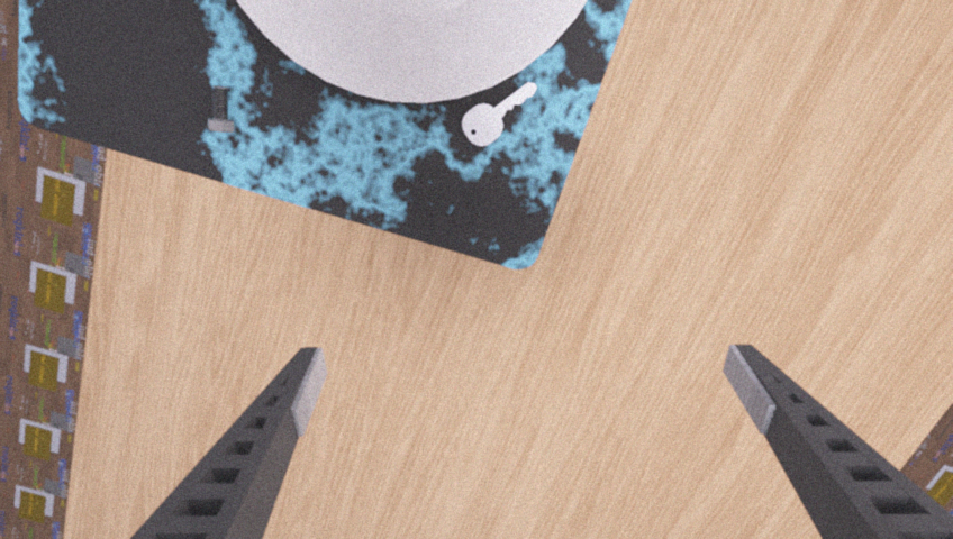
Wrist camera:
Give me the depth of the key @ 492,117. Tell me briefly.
Close to 37cm.
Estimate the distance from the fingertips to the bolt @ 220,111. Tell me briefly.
Roughly 32cm.
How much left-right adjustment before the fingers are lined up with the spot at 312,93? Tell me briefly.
Estimate: 13cm to the left.
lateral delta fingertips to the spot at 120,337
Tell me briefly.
31cm to the left, approximately.
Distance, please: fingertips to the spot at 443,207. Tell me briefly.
About 27cm straight-line.
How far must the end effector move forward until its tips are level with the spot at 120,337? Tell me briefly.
25cm in the pointing direction.
